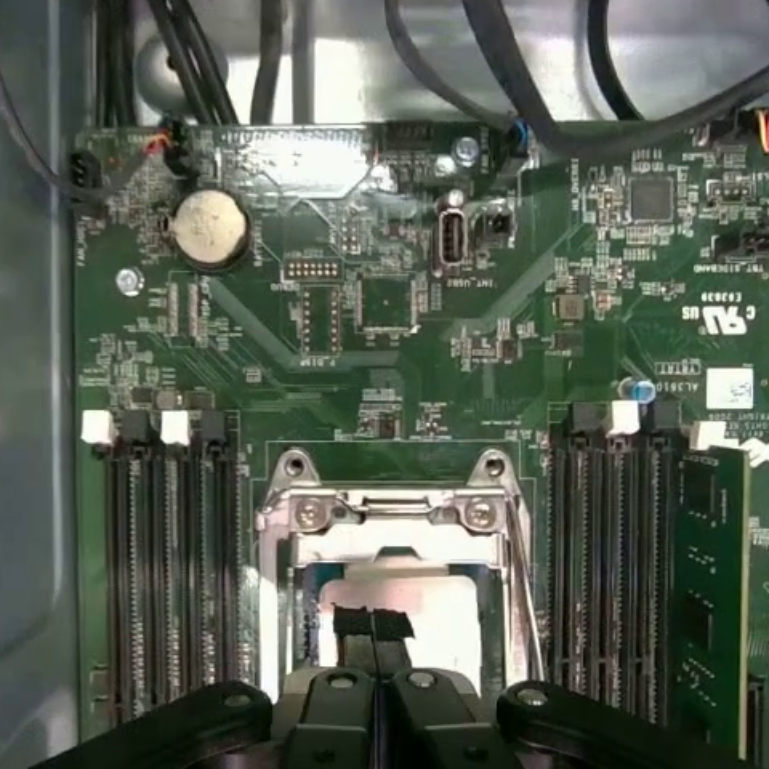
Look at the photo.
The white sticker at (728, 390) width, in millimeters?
I'd put it at 13 millimeters.
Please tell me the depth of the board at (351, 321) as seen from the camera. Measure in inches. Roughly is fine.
I'd estimate 7 inches.
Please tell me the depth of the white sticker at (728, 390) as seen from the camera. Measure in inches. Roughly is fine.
I'd say 7 inches.
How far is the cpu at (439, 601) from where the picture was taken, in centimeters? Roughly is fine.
The camera is 17 centimeters from the cpu at (439, 601).
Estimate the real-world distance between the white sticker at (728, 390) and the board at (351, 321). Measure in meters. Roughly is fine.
About 0.11 meters, straight-line.
